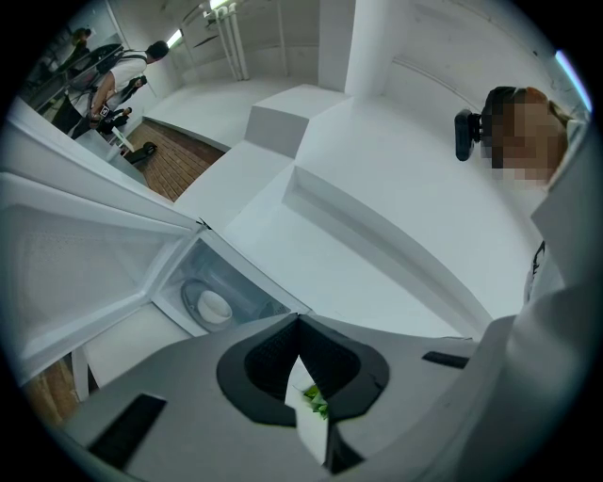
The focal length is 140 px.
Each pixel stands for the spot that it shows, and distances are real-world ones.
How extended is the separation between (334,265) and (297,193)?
42.9 cm

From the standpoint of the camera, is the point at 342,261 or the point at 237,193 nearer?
the point at 237,193

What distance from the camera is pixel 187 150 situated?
0.982 metres

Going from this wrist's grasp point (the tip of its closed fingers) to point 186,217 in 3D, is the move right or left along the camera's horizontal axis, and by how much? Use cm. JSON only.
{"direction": "left", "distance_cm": 18.6}

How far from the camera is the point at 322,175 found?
0.612 meters

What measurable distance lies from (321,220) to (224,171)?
0.544 metres

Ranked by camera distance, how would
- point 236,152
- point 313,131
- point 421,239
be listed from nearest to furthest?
point 421,239 → point 313,131 → point 236,152

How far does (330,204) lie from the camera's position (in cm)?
72.7

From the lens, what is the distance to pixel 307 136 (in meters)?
0.570

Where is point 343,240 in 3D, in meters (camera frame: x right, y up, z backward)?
(0.206, 0.002, -0.668)

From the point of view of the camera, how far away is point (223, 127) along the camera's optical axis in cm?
84.6

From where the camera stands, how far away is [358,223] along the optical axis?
69.0cm

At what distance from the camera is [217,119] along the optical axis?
2.970ft

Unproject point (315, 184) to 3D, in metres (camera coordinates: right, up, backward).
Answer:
(0.072, 0.279, -0.666)

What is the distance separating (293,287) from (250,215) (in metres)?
0.370

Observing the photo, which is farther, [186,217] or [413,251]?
[413,251]

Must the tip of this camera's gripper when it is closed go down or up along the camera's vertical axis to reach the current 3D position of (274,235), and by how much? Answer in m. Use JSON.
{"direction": "up", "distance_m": 0.079}

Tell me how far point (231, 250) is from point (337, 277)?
0.478 meters

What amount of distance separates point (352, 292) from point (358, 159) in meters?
0.657

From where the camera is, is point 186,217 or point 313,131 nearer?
point 186,217

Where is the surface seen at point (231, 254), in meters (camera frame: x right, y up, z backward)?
(-0.148, -0.029, -0.286)

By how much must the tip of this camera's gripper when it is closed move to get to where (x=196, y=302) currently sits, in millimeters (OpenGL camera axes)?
(-293, -116, -212)

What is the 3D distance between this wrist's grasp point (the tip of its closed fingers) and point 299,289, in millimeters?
520

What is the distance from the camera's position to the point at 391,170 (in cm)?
62.5

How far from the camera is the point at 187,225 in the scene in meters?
0.205

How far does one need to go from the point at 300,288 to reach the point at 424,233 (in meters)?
0.607

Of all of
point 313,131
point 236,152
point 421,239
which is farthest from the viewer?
point 236,152
